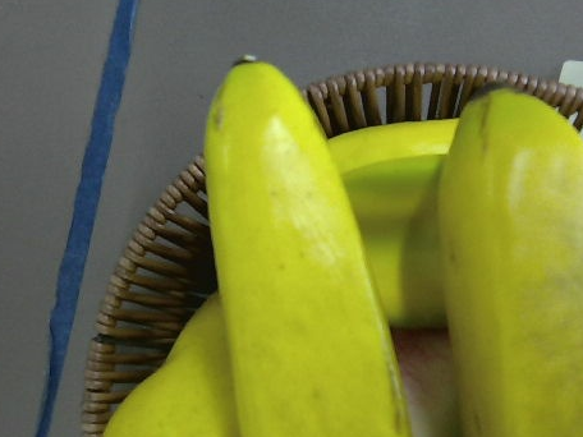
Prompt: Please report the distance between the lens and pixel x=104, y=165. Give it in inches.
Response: 9.5

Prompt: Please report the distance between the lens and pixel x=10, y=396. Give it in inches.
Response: 9.3

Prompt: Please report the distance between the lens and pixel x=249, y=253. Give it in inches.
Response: 5.1

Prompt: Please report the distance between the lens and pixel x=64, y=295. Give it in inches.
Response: 9.4

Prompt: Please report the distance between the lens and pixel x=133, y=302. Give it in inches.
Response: 7.8

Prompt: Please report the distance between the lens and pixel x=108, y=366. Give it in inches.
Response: 7.7

